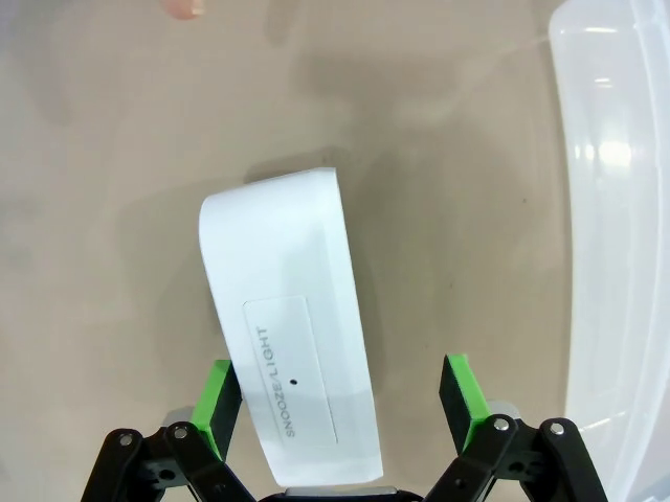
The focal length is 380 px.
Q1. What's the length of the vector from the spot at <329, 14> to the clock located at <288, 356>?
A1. approximately 6.1 inches

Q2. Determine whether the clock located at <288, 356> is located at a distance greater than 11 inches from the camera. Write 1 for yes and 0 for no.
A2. 0

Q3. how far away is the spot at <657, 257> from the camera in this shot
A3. approximately 7.7 inches

